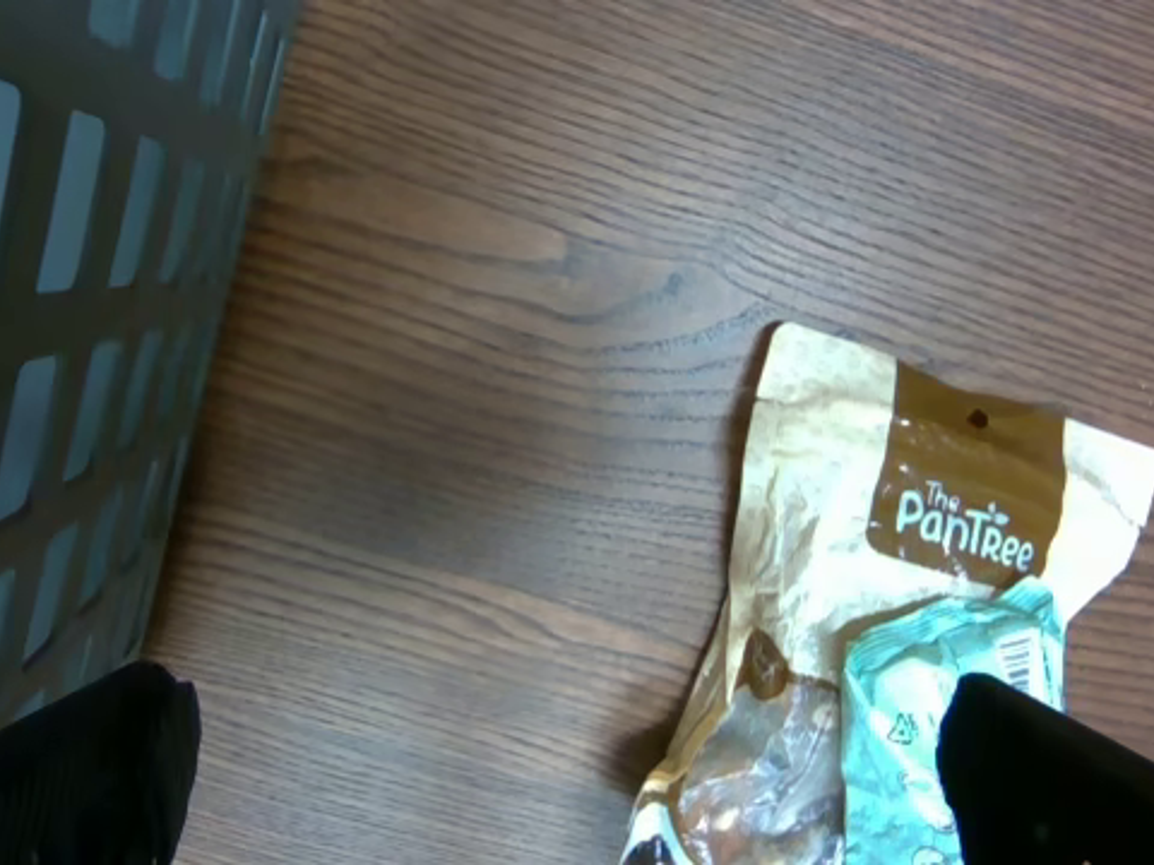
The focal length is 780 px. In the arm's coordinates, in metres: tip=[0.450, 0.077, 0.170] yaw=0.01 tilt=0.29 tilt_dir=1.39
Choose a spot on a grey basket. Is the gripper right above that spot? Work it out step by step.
Grey basket: pixel (27, 133)
Where the gripper would land: (526, 447)
Error right in the picture ≈ -0.071 m
Error up in the picture ≈ 0.073 m
Picture right, in the arm's axes = (cos(yaw), sin(yaw)) = (cos(0.01), sin(0.01)) = (1.000, 0.010)
Picture up, in the arm's axes = (-sin(yaw), cos(yaw)) = (-0.010, 1.000)
Move = error right × picture right + error up × picture up = -0.071 × (1.000, 0.010) + 0.073 × (-0.010, 1.000) = (-0.072, 0.072) m
Goal = tip + move = (0.450, 0.077) + (-0.072, 0.072) = (0.378, 0.149) m
Length of the move = √((-0.072)² + 0.072²) = 0.102 m
Lined up (within 0.02 m)? 0.102 ≥ 0.02, so no
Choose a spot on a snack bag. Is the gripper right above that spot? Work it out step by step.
Snack bag: pixel (929, 493)
Where the gripper would land: (526, 447)
Error right in the picture ≈ 0.129 m
Error up in the picture ≈ -0.010 m
Picture right, in the arm's axes = (cos(yaw), sin(yaw)) = (cos(0.01), sin(0.01)) = (1.000, 0.010)
Picture up, in the arm's axes = (-sin(yaw), cos(yaw)) = (-0.010, 1.000)
Move = error right × picture right + error up × picture up = 0.129 × (1.000, 0.010) + (-0.010) × (-0.010, 1.000) = (0.129, -0.009) m
Goal = tip + move = (0.450, 0.077) + (0.129, -0.009) = (0.579, 0.068) m
Length of the move = √(0.129² + (-0.009)²) = 0.129 m
Lined up (within 0.02 m)? 0.129 ≥ 0.02, so no
